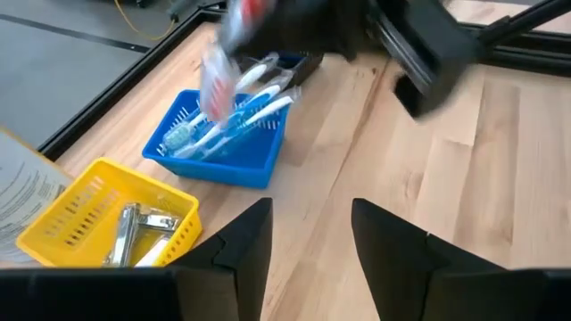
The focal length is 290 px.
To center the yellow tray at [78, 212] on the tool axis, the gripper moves 0.248 m left and 0.108 m down.
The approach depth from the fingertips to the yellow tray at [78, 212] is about 0.188 m.
